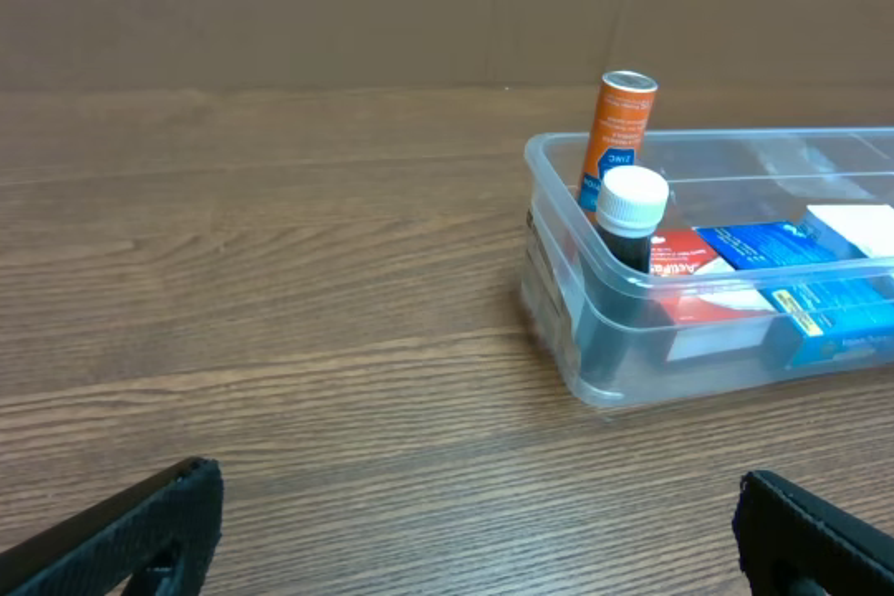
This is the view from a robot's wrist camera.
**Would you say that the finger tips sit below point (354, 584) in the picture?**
no

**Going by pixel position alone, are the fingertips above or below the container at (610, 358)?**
below

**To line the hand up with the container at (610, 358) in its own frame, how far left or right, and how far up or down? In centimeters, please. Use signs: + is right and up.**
(6.4, -6.7)

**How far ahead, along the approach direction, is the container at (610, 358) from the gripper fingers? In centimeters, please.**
14.9

